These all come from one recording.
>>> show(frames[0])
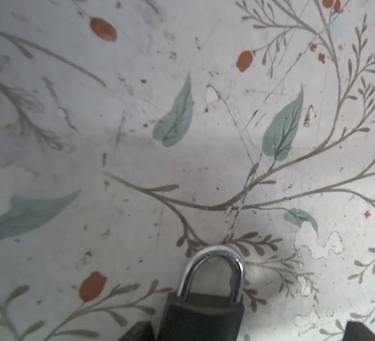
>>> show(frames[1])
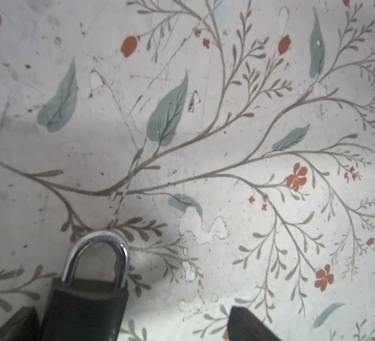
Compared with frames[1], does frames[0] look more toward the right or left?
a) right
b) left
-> b
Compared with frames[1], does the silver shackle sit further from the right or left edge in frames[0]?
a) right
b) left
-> b
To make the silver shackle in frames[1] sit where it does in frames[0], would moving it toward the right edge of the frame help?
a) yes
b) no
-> a
